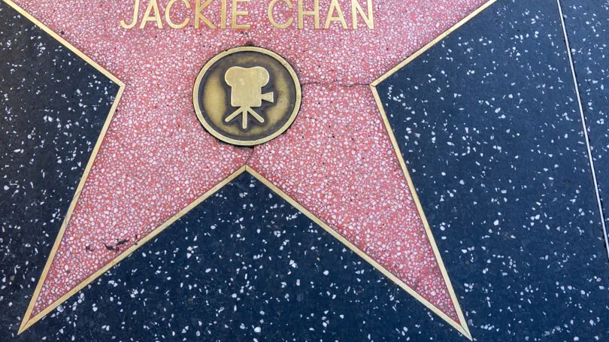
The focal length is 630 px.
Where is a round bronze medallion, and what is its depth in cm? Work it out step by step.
Position in the image: (246, 95)
Edges: (194, 101), (300, 89)
Size in pixels = √((300 - 194)² + (101 - 89)²) = 107 px
Actual size ≈ 15.3 cm
Depth = focal length · actual size / size in pixels = 630 · 15.3 / 107 = 90.1 cm
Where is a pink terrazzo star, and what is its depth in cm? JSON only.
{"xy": [324, 62], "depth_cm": 92.9}
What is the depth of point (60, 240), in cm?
84.9
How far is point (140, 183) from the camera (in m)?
0.871
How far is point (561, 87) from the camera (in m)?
0.918
